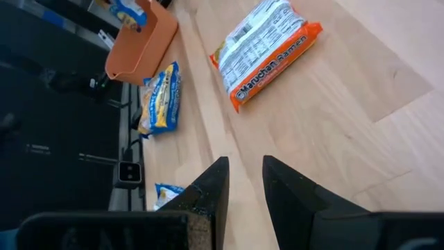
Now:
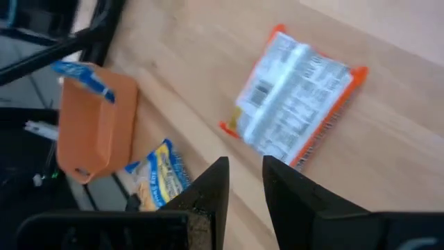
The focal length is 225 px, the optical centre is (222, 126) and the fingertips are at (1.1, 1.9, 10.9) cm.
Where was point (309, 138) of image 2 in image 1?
[255, 69]
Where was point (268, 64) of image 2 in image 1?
[257, 12]
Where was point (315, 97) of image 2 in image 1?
[271, 38]
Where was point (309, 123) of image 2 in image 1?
[259, 57]
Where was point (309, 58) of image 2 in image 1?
[281, 9]
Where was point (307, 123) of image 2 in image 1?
[259, 57]
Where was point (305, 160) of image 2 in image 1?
[248, 88]
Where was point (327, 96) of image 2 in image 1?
[278, 37]
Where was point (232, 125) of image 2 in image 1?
[216, 56]
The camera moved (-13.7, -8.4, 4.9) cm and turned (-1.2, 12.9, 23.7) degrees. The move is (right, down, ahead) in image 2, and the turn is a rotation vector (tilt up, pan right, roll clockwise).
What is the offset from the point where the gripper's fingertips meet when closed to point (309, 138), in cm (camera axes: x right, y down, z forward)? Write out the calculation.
Match in image 1: (255, 69)
Lens distortion: small
Without the rotation = (255, 69) rotated by (1.2, -12.9, -23.7) degrees = (179, 66)
Shift in x = 179 − 309 = -130 px
Pixels from centre = 179 − 222 = -43 px
Depth = (focal length × move right − pixels from centre × move ahead) ÷ shift = (225 × (-13.7) − (-43) × 4.9) ÷ (-130) = (-3082.5 − (-210.7)) ÷ (-130) = -2871.8 ÷ (-130) = 22.1 cm
Right of the camera ≈ 8.7 cm
Down from the camera ≈ 1.2 cm
Offset = (right, down, depth) − fingertips = (8.7, 1.2, 22.1) − (1.1, 1.9, 10.9) = (7.6, -0.7, 11.2) cm
Between the fingers? no
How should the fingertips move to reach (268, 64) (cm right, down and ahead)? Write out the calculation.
Match in image 1: (257, 12)
Lens distortion: small
Without the rotation = (257, 12) rotated by (1.2, -12.9, -23.7) degrees = (157, 10)
Shift in x = 157 − 268 = -111 px
Pixels from centre = 157 − 222 = -65 px
Depth = (focal length × move right − pixels from centre × move ahead) ÷ shift = (225 × (-13.7) − (-65) × 4.9) ÷ (-111) = (-3082.5 − (-318.5)) ÷ (-111) = -2764 ÷ (-111) = 24.9 cm
Right of the camera = (x − centre x) × depth ÷ focal length = (268 − 222) × 24.9 ÷ 225 = 5.1 cm
Down from the camera = (y − centre y) × depth ÷ focal length = (64 − 126) × 24.9 ÷ 225 = -6.9 cm
Offset = (right, down, depth) − fingertips = (5.1, -6.9, 24.9) − (1.1, 1.9, 10.9) = (4.0, -8.8, 14.0) cm
Between the fingers? no
